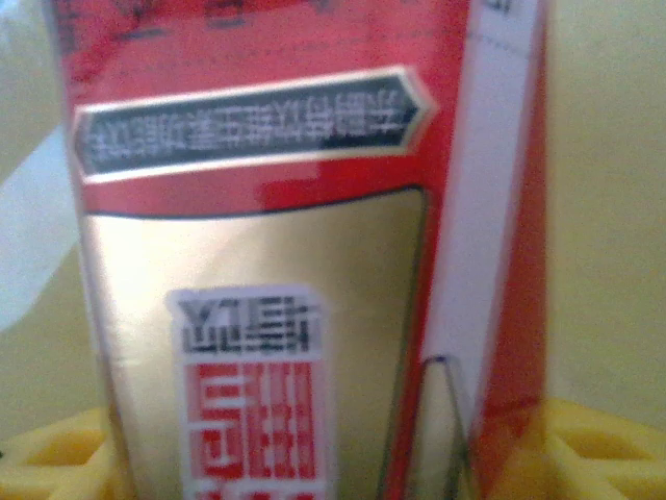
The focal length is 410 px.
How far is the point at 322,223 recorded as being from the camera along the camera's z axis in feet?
0.182

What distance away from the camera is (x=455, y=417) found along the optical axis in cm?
6.1

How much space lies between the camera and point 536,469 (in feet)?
0.202

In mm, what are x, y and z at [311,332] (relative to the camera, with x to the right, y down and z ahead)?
(-2, 11, 56)

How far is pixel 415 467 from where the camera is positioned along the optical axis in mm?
60

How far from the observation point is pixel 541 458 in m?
0.062

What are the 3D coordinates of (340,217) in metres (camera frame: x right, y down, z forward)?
(0.002, -0.005, 0.055)

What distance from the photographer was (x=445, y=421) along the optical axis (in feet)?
0.199

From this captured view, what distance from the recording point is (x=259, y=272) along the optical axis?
0.183 feet

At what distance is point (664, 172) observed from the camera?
0.404ft

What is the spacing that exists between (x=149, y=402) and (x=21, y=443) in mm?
26

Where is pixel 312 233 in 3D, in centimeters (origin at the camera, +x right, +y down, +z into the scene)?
(-0.2, -0.2, 5.5)

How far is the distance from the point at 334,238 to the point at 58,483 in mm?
52

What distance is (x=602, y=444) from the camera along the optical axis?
0.067 meters
